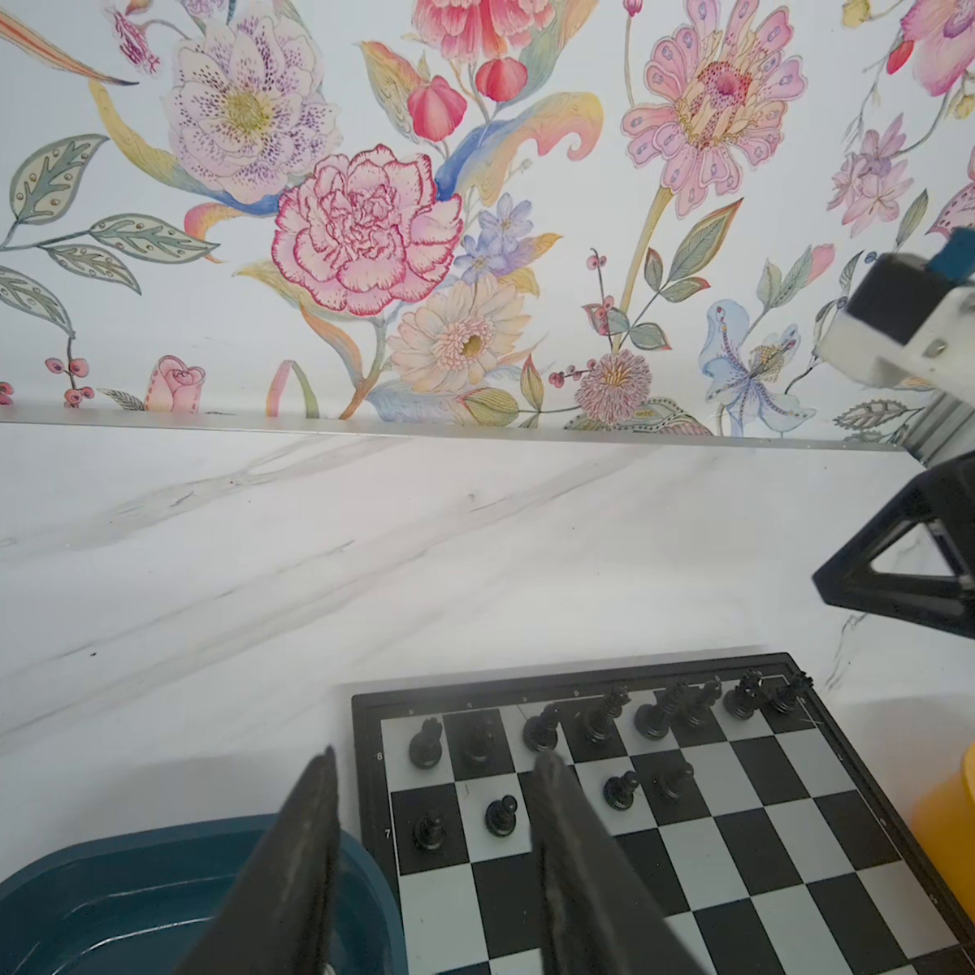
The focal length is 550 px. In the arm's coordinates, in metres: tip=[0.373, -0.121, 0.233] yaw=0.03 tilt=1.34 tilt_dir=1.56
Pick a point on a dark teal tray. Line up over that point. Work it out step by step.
Dark teal tray: at (111, 908)
Where the gripper would land: below the image
Error right in the image ≈ -0.101 m
Error up in the image ≈ 0.029 m
Image right, in the arm's axes = (cos(yaw), sin(yaw)) = (cos(0.03), sin(0.03)) = (1.000, 0.030)
Image up, in the arm's axes = (-sin(yaw), cos(yaw)) = (-0.030, 1.000)
Move = error right × image right + error up × image up = -0.101 × (1.000, 0.030) + 0.029 × (-0.030, 1.000) = (-0.102, 0.026) m
New position = tip + move = (0.373, -0.121) + (-0.102, 0.026) = (0.271, -0.095) m
Distance to move = √((-0.102)² + 0.026²) = 0.105 m
Lined up to begin with (within 0.02 m)? 0.105 ≥ 0.02, so no
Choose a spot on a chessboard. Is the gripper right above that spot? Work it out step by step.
Chessboard: at (777, 858)
Where the gripper would land: below the image
Error right in the image ≈ 0.228 m
Error up in the image ≈ 0.059 m
Image right, in the arm's axes = (cos(yaw), sin(yaw)) = (cos(0.03), sin(0.03)) = (1.000, 0.030)
Image up, in the arm's axes = (-sin(yaw), cos(yaw)) = (-0.030, 1.000)
Move = error right × image right + error up × image up = 0.228 × (1.000, 0.030) + 0.059 × (-0.030, 1.000) = (0.226, 0.066) m
New position = tip + move = (0.373, -0.121) + (0.226, 0.066) = (0.599, -0.055) m
Distance to move = √(0.226² + 0.066²) = 0.235 m
Lined up (within 0.02 m)? 0.235 ≥ 0.02, so no
